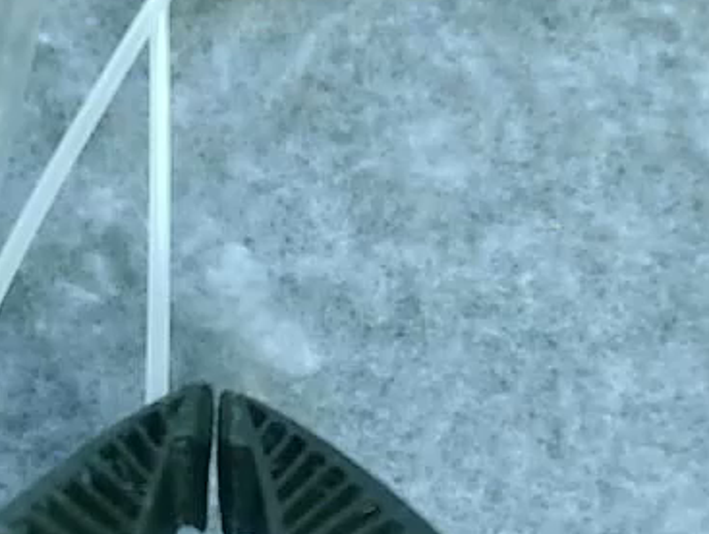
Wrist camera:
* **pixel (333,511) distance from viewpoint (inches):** 3.9
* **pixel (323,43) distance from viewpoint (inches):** 5.6
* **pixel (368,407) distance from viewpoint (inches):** 5.3
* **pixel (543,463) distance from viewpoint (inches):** 5.4
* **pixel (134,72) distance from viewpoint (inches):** 5.5
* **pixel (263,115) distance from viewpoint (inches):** 5.5
